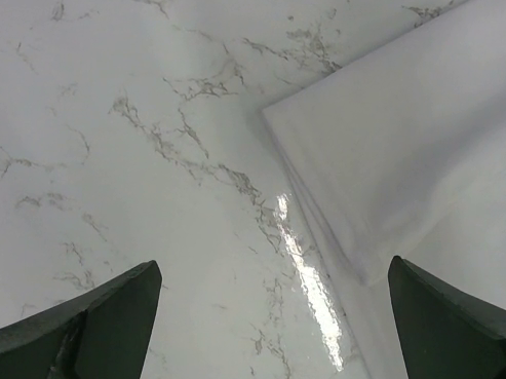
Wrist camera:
The white fabric at pixel (445, 153) is positioned to the gripper's right.
The forward offset of the white fabric at pixel (445, 153) from the gripper's fingertips along the gripper's pointing direction is 11.5 cm.
